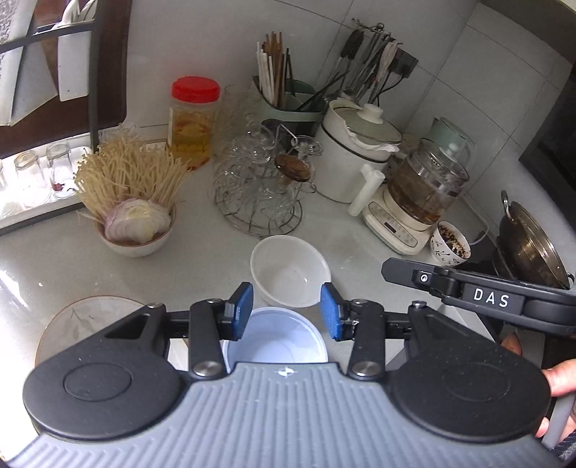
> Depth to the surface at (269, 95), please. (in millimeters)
496 millimeters.
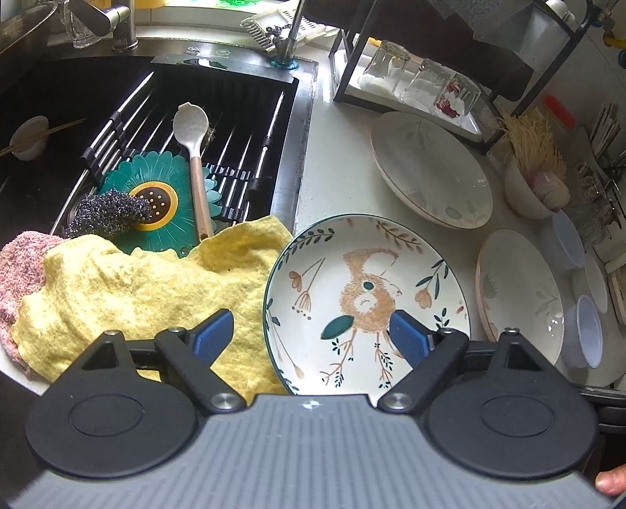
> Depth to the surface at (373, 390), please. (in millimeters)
209 millimeters.
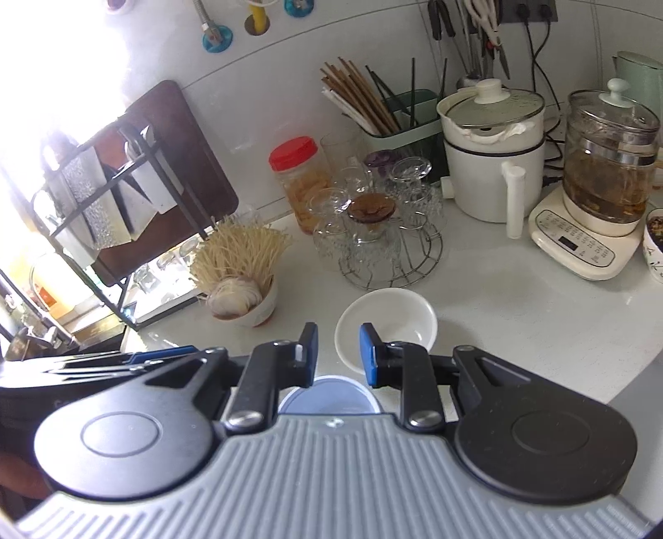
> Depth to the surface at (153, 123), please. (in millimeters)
449 millimeters.
